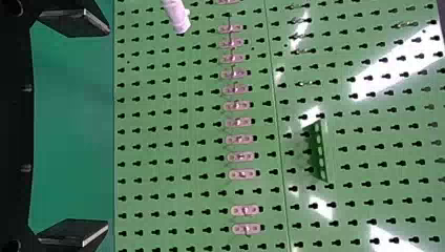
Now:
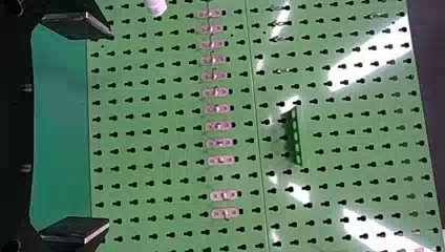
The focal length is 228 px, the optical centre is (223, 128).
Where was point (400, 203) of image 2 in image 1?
[438, 225]
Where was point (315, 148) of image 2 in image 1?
[340, 163]
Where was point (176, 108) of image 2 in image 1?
[197, 121]
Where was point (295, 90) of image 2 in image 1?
[318, 103]
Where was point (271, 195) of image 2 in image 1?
[294, 212]
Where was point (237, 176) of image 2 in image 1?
[259, 191]
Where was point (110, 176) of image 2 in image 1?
[133, 188]
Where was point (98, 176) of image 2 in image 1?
[121, 188]
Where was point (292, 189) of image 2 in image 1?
[316, 206]
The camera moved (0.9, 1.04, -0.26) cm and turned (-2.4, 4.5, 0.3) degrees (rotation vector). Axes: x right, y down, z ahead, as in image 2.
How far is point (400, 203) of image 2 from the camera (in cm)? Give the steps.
Match in image 1: (438, 225)
Lens distortion: small
Without the rotation = (438, 225) rotated by (2.4, -4.5, -0.3) degrees = (404, 207)
Parallax in x = 404 - 400 = 4 px, too small to triangulate
Depth: about 64.6 cm
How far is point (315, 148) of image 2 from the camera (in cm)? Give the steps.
Match in image 1: (340, 163)
Lens distortion: small
Without the rotation = (340, 163) rotated by (2.4, -4.5, -0.3) degrees = (318, 152)
Parallax in y = 152 - 148 = 4 px, too small to triangulate
Depth: about 66.1 cm
